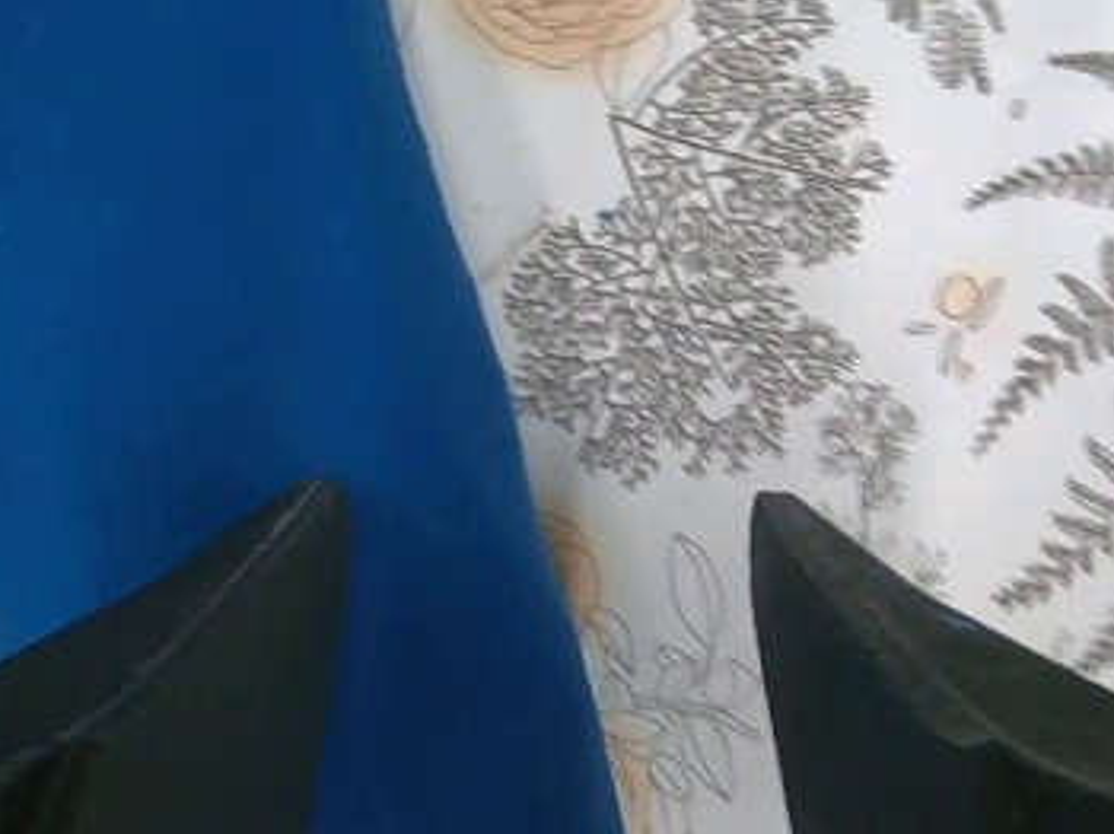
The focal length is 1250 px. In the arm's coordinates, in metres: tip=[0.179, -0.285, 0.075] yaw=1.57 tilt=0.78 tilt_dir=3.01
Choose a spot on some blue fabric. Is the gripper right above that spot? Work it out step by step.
Blue fabric: at (65, 36)
Going straight down, the gripper lands at: (501, 435)
Gap right in the picture: about -0.056 m
Gap up in the picture: about 0.057 m
Picture right, in the arm's axes = (cos(yaw), sin(yaw)) = (cos(1.57), sin(1.57)) = (0.001, 1.000)
Picture up, in the arm's axes = (-sin(yaw), cos(yaw)) = (-1.000, 0.001)
Move = gap right * picture right + gap up * picture up = -0.056 * (0.001, 1.000) + 0.057 * (-1.000, 0.001) = (-0.057, -0.056) m
Goal = tip + move = (0.179, -0.285) + (-0.057, -0.056) = (0.122, -0.341) m
Distance to move = sqrt((-0.057)^2 + (-0.056)^2) = 0.080 m
Lined up (within 0.02 m)? 0.080 >= 0.02, so no
